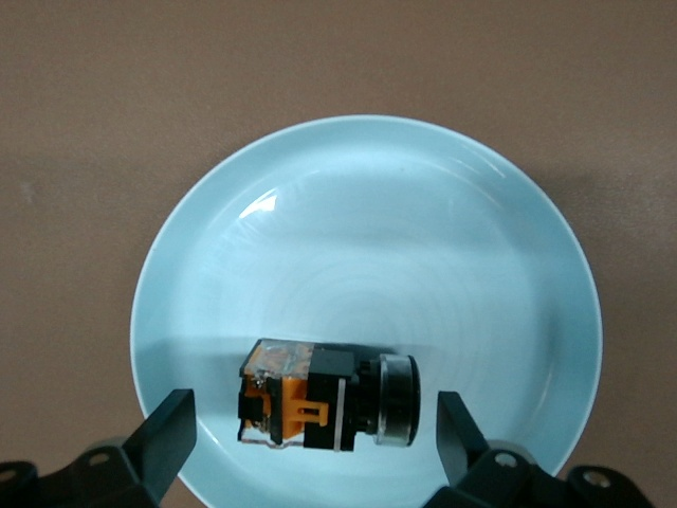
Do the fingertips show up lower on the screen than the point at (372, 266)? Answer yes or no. yes
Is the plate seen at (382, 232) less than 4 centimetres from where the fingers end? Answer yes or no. no
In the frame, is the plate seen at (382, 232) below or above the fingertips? above
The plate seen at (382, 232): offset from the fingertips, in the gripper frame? right 2.7 centimetres / up 7.2 centimetres / forward 1.0 centimetres
